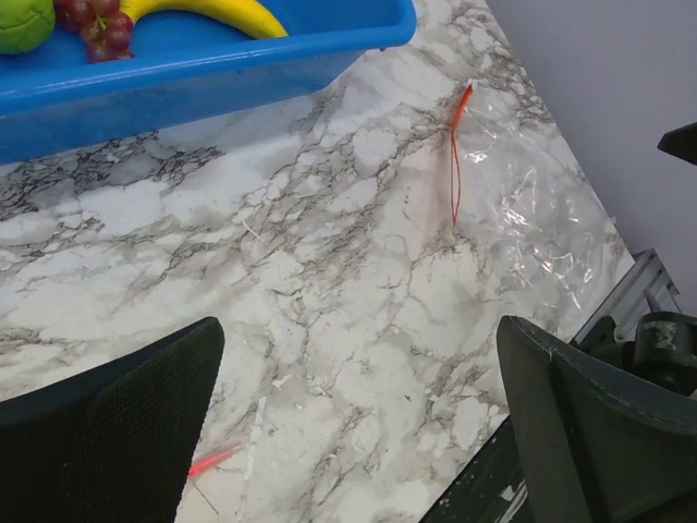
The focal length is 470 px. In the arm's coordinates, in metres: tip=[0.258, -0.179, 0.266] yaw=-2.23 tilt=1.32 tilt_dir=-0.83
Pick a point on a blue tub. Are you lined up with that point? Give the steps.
Blue tub: pixel (7, 108)
Spot straight below the gripper: (184, 405)
Error right in the picture ≈ -0.128 m
Error up in the picture ≈ 0.123 m
Picture right, in the arm's axes = (cos(yaw), sin(yaw)) = (cos(-2.23), sin(-2.23)) = (-0.612, -0.790)
Picture up, in the arm's axes = (-sin(yaw), cos(yaw)) = (0.790, -0.612)
Move = error right × picture right + error up × picture up = -0.128 × (-0.612, -0.790) + 0.123 × (0.790, -0.612) = (0.176, 0.026) m
Target = tip + move = (0.258, -0.179) + (0.176, 0.026) = (0.434, -0.153) m
Distance to move = √(0.176² + 0.026²) = 0.178 m
Lined up (within 0.02 m)? 0.178 ≥ 0.02, so no
